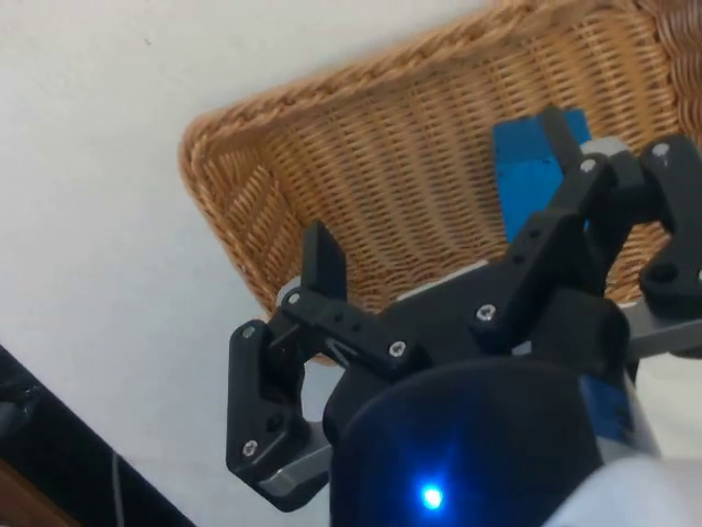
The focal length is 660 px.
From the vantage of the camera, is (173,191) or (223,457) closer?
(173,191)

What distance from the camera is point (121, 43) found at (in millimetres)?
402

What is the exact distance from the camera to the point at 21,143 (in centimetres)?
45.6

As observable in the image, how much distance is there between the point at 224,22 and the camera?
387mm

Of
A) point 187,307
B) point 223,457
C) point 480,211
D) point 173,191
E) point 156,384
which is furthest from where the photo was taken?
point 223,457

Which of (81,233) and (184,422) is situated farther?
(184,422)

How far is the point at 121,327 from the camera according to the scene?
1.827 feet

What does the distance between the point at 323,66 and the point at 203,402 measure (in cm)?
33.9

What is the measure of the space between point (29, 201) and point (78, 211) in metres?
0.036

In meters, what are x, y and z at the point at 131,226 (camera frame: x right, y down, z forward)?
(-0.162, -0.035, 0.489)

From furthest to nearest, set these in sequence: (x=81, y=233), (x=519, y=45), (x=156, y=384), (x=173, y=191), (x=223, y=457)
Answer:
(x=223, y=457)
(x=156, y=384)
(x=81, y=233)
(x=173, y=191)
(x=519, y=45)

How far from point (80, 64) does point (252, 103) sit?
0.449 feet

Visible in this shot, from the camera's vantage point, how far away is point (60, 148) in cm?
45.4

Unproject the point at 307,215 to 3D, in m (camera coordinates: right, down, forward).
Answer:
(-0.031, -0.040, 0.450)

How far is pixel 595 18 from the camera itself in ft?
1.161

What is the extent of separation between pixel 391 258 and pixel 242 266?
10.6 centimetres

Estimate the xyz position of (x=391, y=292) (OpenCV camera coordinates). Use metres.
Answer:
(0.027, 0.012, 0.472)

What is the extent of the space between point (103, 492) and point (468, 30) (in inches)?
29.21

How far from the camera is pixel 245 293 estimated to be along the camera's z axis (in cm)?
51.6

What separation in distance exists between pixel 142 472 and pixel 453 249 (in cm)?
42.9

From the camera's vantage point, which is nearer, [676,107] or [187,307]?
[676,107]

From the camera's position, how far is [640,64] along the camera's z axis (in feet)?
1.202

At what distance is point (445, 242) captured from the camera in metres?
0.451
